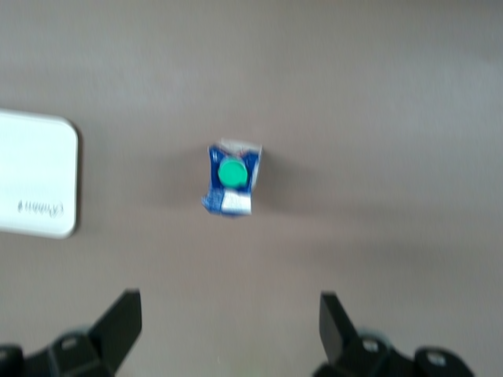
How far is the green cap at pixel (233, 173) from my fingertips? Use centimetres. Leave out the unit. 21.2
